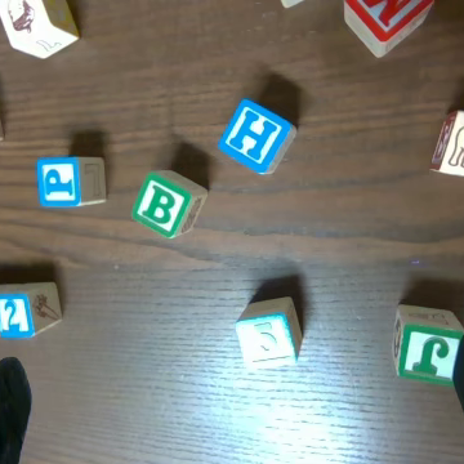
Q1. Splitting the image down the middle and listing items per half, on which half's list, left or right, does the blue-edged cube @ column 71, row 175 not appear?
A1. right

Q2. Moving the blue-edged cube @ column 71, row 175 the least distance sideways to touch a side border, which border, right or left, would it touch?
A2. left

